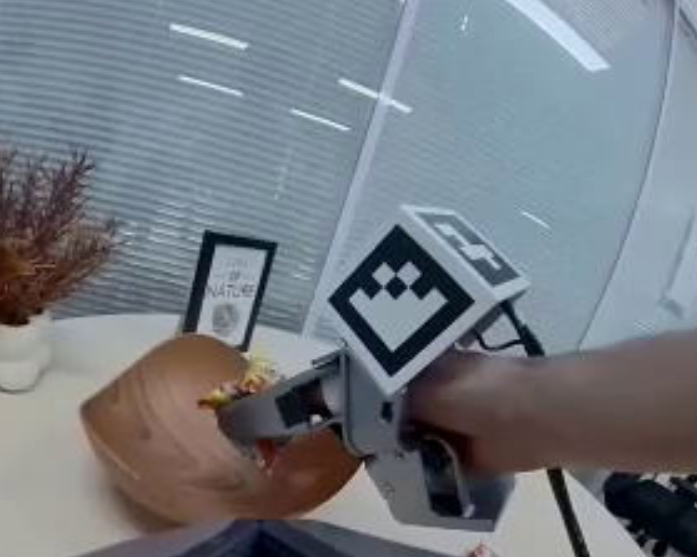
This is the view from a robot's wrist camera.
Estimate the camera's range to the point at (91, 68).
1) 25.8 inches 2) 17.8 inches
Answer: 1
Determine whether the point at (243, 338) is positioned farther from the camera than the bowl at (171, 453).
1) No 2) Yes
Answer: 2
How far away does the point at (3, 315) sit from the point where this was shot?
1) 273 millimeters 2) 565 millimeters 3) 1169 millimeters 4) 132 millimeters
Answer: 1
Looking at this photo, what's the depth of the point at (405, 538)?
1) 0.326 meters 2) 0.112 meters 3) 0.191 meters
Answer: 1
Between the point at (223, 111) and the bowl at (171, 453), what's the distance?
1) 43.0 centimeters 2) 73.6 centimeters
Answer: 2
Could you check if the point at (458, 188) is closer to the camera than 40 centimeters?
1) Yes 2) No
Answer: 2
